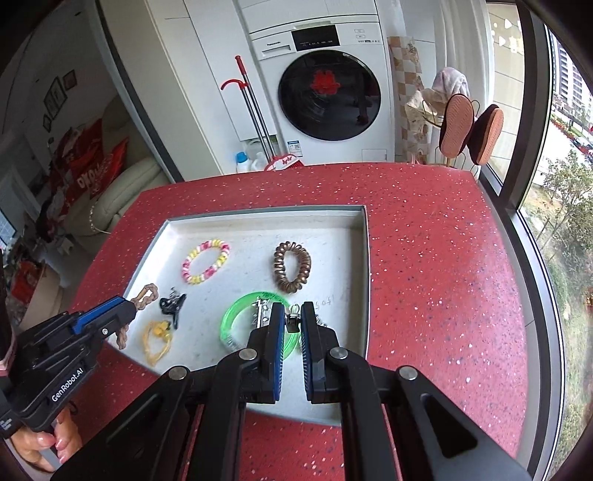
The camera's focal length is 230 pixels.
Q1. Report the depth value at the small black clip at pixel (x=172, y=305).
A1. 9in

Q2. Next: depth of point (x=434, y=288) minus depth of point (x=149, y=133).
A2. -27in

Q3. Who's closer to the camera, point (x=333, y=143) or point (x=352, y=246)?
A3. point (x=352, y=246)

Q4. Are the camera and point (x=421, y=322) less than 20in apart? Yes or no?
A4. yes

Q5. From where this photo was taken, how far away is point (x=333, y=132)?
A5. 41in

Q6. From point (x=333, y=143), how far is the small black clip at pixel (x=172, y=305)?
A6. 44in

